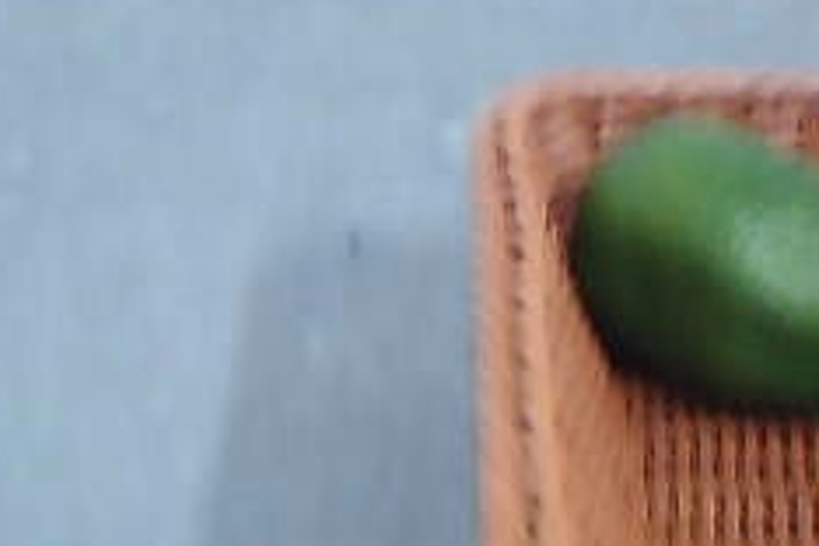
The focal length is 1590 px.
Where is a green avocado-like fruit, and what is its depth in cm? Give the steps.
Position in the image: (729, 264)
Edge pixels: (693, 394), (799, 158)
Size in the image = sqrt((799 - 693)**2 + (394 - 158)**2) = 259 px
True size ~ 5.7 cm
Depth = focal length * true size / size in the image = 1590 * 5.7 / 259 = 35.0 cm
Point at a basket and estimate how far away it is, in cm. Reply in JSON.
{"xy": [670, 537], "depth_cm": 32.9}
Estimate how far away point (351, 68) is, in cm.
58.2
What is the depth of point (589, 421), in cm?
31.4
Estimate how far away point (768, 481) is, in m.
0.347
